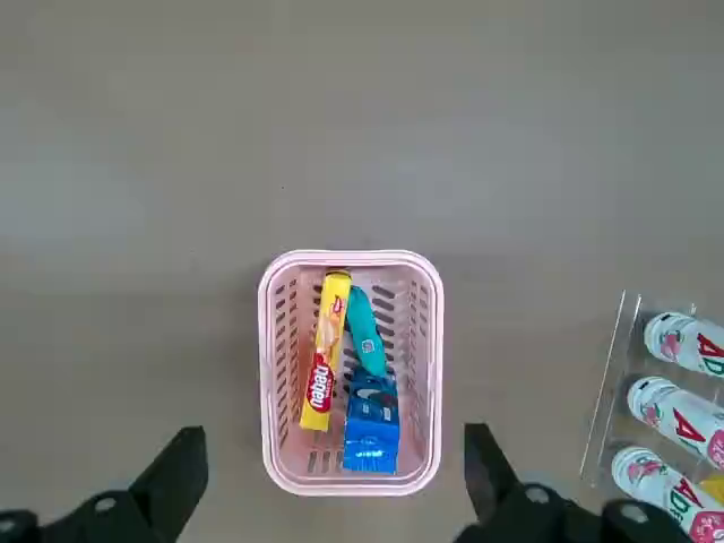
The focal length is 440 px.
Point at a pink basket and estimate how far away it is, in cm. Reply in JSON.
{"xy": [401, 283], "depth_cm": 61.8}
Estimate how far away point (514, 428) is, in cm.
64.3
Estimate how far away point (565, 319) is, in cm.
62.6
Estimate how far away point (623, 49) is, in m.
0.59
